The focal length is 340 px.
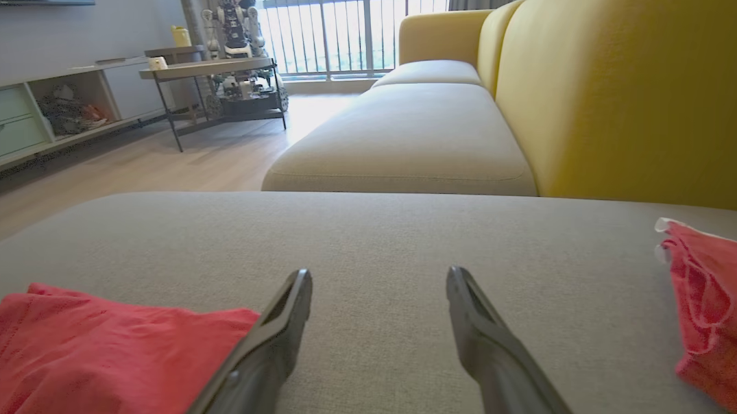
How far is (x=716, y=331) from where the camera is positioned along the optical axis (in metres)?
0.16

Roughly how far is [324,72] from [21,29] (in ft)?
8.65

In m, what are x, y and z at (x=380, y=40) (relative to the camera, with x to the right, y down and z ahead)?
(0.127, -1.783, 3.881)

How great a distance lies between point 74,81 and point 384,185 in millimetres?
2679

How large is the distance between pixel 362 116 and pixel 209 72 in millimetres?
1598

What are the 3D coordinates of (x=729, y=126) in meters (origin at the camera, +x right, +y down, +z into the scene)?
(0.507, -0.116, 0.461)

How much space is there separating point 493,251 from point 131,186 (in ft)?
6.13

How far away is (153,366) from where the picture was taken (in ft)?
0.58

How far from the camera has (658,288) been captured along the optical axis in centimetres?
25.6

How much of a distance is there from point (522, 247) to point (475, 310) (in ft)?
0.85

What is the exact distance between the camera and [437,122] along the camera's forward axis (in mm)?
885

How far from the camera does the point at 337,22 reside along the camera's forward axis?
3902 millimetres

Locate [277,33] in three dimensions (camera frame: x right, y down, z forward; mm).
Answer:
(-1033, -1957, 4088)

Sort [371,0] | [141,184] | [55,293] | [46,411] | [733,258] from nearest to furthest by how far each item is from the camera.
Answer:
[46,411]
[733,258]
[55,293]
[141,184]
[371,0]

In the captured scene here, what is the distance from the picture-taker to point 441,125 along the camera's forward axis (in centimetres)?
85.8

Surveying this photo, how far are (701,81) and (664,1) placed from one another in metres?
0.12

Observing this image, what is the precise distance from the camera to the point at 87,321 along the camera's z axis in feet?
0.70

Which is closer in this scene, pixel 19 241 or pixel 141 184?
pixel 19 241

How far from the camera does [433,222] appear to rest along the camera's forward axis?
37.1 centimetres

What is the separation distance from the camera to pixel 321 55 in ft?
13.37

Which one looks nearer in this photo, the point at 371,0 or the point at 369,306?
the point at 369,306

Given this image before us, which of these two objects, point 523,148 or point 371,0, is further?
point 371,0

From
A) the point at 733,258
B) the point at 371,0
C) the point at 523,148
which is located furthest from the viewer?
the point at 371,0
